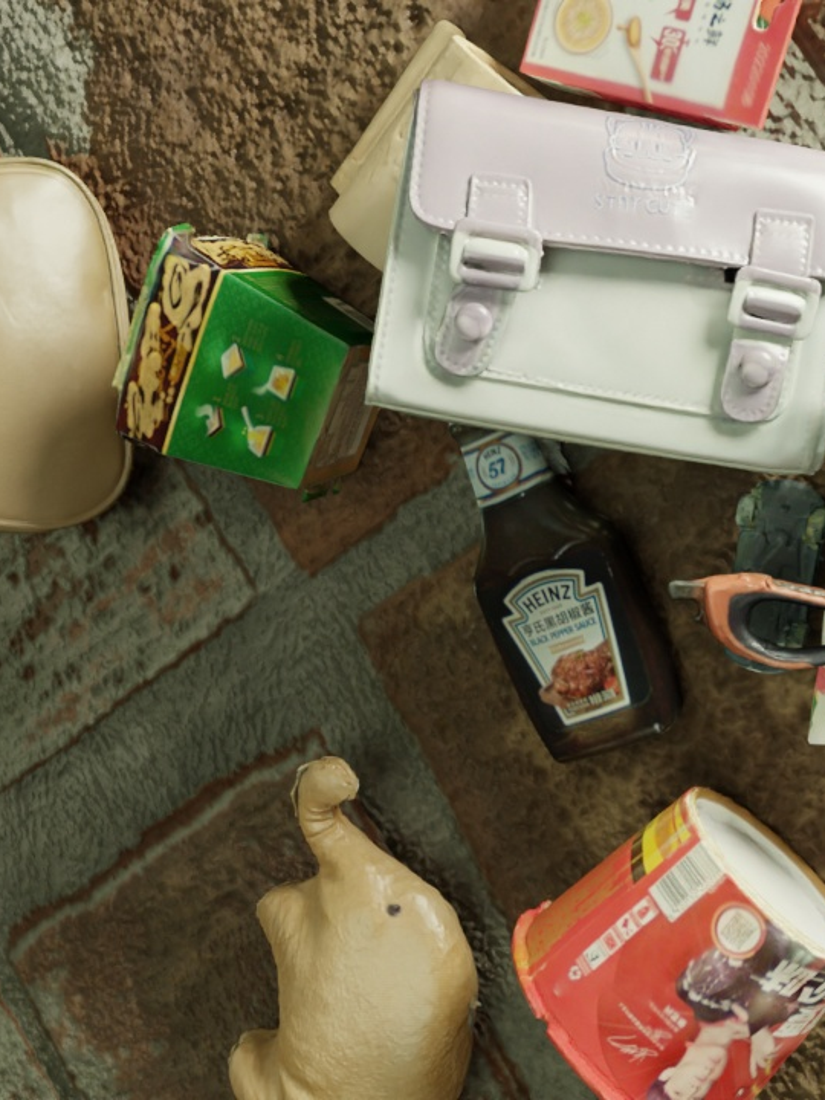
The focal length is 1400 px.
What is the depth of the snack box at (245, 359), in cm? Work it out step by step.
Opposite edges: (128, 341), (375, 409)
True span ~ 13.3 cm
Span in pixels = sqrt((375 - 128)**2 + (409 - 341)**2) = 256 px
Distance from the camera = focal length * true span / span in pixels = 1400 * 13.3 / 256 = 72.7 cm
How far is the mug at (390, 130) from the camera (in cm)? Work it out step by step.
Opposite edges: (494, 58), (336, 231)
True span ~ 11.6 cm
Span in pixels = sqrt((494 - 336)**2 + (231 - 58)**2) = 234 px
Distance from the camera = focal length * true span / span in pixels = 1400 * 11.6 / 234 = 69.4 cm
